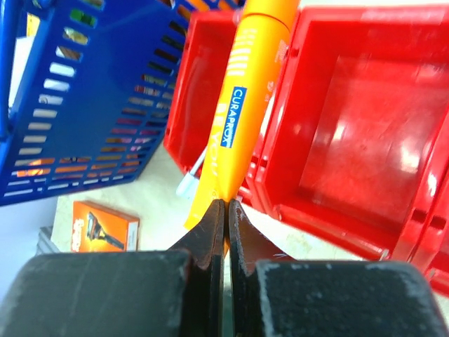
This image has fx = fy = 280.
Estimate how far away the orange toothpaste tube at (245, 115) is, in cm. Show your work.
True span ≈ 2.5 cm
Endpoints: (216, 107), (262, 120)
Apparent span = √((262 - 216)² + (120 - 107)²) = 48 px
Depth = focal length · true span / apparent span = 280 · 2.5 / 48 = 14.6 cm
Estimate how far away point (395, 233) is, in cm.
23.5
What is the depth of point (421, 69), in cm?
22.6
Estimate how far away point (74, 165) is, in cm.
33.2
